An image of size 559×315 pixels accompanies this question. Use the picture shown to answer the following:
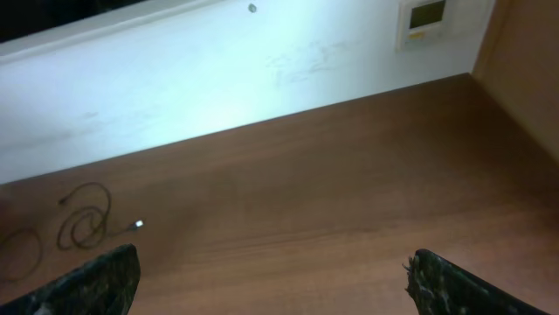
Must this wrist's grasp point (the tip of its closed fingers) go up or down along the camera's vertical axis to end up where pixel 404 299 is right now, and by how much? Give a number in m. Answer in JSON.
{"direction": "down", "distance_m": 0.224}

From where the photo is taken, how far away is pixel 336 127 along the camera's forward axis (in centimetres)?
81.1

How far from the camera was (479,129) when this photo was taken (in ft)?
2.31

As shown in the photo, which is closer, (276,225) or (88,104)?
(276,225)

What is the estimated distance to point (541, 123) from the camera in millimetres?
628

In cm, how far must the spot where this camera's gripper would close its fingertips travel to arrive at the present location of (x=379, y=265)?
53.4

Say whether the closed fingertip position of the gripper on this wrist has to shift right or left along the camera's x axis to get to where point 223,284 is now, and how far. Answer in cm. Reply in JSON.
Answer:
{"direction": "left", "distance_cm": 11.3}

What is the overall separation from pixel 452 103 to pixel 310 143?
0.40m

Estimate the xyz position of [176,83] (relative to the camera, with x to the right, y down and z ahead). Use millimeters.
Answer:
(-269, -197, 760)

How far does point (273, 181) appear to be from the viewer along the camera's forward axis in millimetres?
736

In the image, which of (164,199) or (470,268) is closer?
(470,268)

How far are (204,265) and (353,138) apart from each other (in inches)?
19.27

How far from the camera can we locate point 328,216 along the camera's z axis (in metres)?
0.64

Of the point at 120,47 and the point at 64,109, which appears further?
the point at 64,109

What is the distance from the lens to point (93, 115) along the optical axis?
80.9cm

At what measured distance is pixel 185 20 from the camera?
2.106 feet

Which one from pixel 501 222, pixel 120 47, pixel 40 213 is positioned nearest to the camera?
pixel 501 222

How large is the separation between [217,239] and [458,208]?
534mm

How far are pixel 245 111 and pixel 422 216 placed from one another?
0.55 m

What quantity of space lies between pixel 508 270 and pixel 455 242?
0.292 ft

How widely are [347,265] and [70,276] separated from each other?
56.8 cm

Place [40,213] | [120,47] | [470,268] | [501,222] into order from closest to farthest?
[470,268] → [501,222] → [120,47] → [40,213]

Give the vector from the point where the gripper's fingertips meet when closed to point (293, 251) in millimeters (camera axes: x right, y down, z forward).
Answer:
(35, 169, 515)

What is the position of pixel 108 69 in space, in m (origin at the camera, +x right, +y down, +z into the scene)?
(-0.424, -0.220, 0.709)

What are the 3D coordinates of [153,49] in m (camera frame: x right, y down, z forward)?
(-0.300, -0.260, 0.683)

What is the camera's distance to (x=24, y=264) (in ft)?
2.42

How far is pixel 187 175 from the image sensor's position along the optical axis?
81.4 cm
